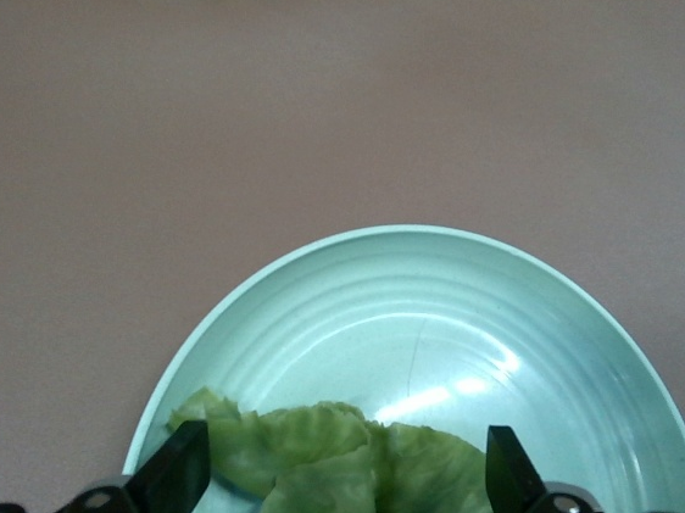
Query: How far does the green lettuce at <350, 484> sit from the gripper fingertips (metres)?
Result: 0.017 m.
